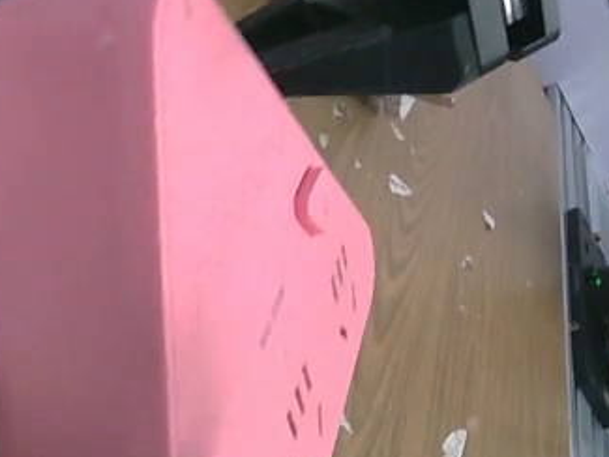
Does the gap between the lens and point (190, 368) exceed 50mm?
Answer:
Yes
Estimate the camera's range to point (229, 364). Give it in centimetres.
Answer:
11.5
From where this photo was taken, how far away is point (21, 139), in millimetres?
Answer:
100
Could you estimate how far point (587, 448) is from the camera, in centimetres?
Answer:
46.6
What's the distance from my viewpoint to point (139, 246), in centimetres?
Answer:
9.7
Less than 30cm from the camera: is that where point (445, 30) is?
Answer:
Yes
